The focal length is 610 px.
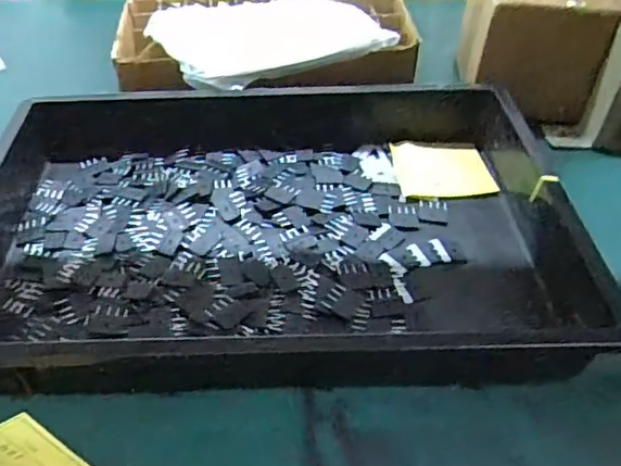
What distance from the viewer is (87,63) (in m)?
0.96

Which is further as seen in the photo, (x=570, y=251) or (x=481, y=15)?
(x=481, y=15)

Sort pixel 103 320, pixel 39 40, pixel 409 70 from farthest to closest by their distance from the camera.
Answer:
1. pixel 39 40
2. pixel 409 70
3. pixel 103 320

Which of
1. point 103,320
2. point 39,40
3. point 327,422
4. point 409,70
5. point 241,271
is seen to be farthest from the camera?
point 39,40

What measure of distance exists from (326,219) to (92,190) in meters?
0.26

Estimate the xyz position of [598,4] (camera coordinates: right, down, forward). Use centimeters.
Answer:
(33.7, -26.7, 73.9)

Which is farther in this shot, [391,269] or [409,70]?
[409,70]

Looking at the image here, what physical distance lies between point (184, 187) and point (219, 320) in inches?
7.63

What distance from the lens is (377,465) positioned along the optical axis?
445 mm

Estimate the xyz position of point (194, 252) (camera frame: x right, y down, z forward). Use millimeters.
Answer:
(-114, 19, 590)

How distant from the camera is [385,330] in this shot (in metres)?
0.53

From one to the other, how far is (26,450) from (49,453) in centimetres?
1.6

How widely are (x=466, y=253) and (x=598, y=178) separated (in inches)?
22.34

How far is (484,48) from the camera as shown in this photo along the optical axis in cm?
76.6

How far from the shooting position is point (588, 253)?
523mm

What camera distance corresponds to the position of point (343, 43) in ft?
2.53

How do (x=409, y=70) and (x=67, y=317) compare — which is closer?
(x=67, y=317)

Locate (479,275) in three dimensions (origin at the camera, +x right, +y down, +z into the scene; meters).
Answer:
(0.156, 0.040, 0.574)

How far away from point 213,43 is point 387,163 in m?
0.29

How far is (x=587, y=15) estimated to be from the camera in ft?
2.48

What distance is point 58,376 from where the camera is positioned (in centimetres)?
48.8

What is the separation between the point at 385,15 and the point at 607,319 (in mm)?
615

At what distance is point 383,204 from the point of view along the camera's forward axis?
25.93 inches
